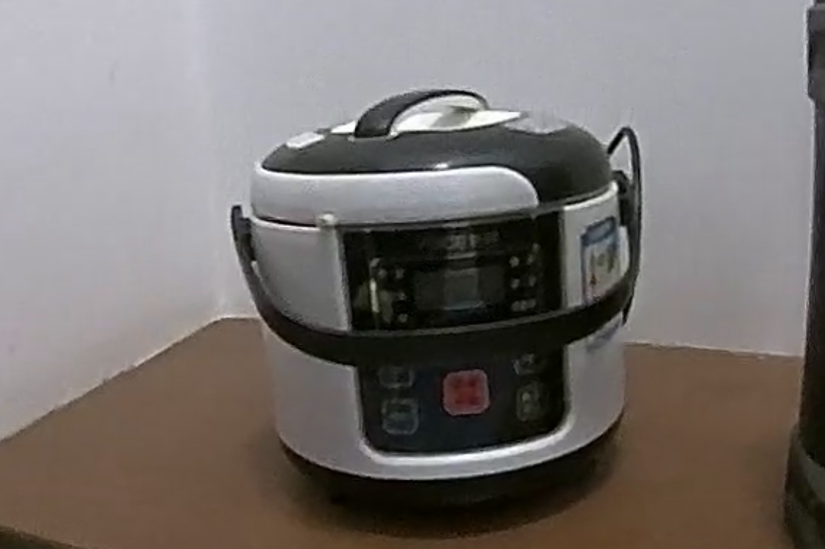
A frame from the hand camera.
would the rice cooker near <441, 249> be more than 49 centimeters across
no

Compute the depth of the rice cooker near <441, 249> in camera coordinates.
40.6 centimeters

